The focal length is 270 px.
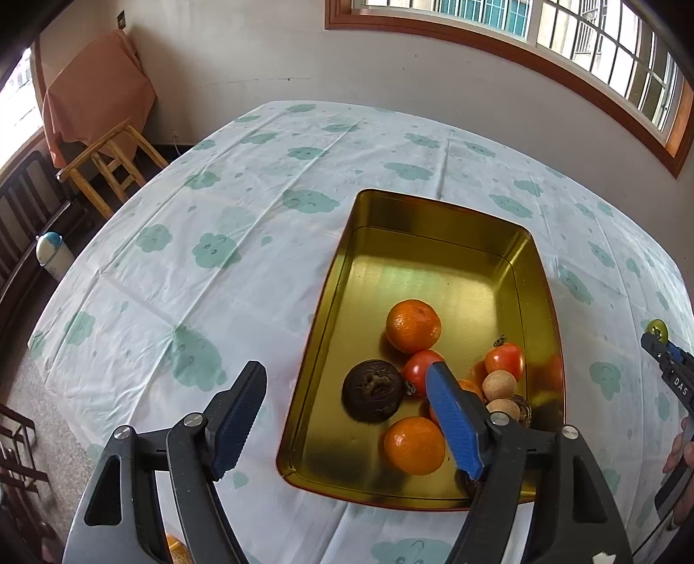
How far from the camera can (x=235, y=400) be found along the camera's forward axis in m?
0.082

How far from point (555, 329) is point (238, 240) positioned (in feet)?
0.978

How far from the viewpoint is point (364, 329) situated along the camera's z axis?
206mm

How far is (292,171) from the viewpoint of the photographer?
0.340 m

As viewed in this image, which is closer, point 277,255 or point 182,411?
point 182,411

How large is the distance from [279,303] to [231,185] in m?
0.210

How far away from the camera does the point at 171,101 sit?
4.056 ft

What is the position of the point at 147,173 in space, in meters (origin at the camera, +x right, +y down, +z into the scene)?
(-1.478, -0.832, 1.472)

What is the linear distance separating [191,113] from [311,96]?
947mm

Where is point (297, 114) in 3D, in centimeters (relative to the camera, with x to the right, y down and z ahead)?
(-10.5, -36.0, 49.0)

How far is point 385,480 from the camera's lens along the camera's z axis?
0.139 m

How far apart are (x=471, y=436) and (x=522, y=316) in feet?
0.631

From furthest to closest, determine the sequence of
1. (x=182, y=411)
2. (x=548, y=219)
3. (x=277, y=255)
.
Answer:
1. (x=548, y=219)
2. (x=277, y=255)
3. (x=182, y=411)

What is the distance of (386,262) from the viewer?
24.6 centimetres

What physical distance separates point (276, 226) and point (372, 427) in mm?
213

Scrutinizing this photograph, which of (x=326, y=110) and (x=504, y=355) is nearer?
(x=504, y=355)

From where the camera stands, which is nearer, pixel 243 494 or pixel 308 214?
pixel 243 494

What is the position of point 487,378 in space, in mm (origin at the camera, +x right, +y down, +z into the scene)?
(95, 64, 155)

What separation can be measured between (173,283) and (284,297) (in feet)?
0.398

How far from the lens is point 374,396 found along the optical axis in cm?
15.2

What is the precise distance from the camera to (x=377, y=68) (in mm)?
783

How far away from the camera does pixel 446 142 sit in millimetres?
426

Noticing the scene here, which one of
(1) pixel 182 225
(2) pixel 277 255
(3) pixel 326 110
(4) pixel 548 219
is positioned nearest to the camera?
(2) pixel 277 255
